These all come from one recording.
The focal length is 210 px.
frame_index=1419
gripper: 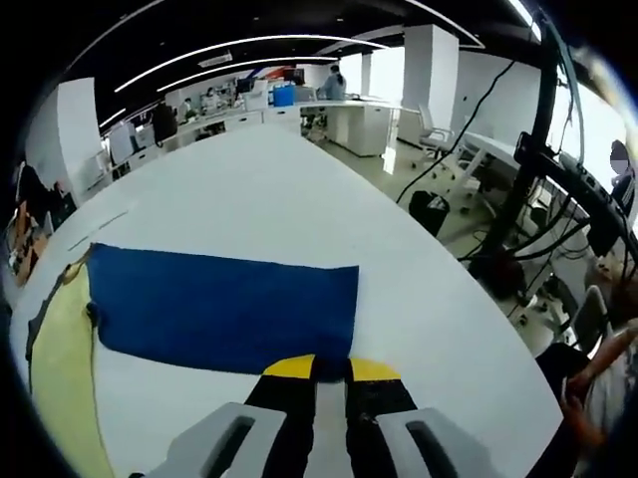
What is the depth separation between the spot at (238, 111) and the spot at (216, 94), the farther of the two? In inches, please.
58.5
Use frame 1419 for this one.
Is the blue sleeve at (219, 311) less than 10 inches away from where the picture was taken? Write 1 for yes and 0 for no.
1
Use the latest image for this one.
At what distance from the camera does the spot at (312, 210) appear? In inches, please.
8.8
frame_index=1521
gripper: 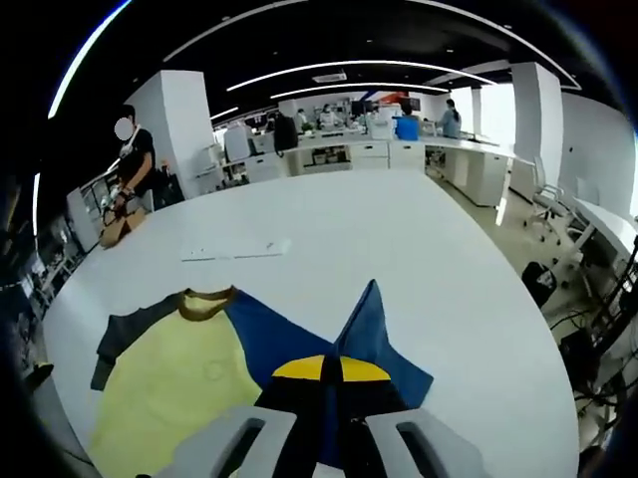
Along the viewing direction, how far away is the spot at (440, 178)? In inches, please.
117.2
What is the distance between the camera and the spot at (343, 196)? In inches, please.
24.1
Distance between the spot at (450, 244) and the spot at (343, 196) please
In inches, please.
13.8
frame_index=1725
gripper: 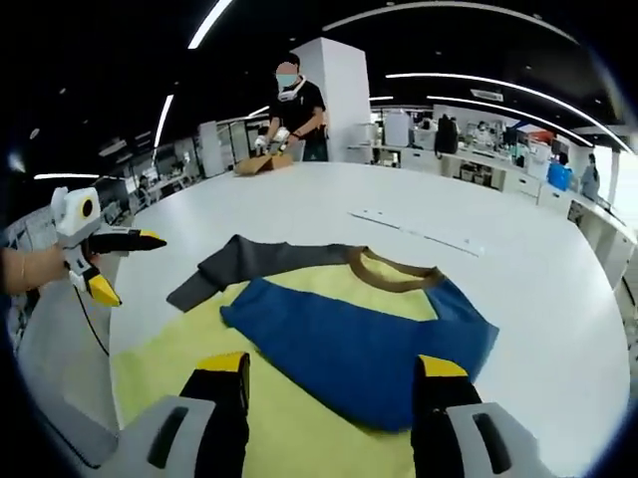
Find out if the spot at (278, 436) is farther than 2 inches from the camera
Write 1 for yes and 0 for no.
1
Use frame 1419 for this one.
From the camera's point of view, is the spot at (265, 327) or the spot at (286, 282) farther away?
spot at (286, 282)
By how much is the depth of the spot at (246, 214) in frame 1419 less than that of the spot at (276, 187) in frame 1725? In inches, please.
21.5
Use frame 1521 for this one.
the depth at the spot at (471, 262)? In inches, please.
12.5
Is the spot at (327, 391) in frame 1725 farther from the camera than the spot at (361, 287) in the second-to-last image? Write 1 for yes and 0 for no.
0
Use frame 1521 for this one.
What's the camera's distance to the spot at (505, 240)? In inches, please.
60.1
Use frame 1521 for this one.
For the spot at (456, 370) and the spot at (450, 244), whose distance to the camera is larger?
spot at (450, 244)
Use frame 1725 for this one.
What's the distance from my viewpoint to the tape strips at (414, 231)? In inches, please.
15.3
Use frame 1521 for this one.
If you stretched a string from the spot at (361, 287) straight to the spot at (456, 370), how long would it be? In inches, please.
7.1
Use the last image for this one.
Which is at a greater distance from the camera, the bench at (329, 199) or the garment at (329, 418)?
bench
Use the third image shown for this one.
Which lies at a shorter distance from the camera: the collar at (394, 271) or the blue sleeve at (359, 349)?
blue sleeve
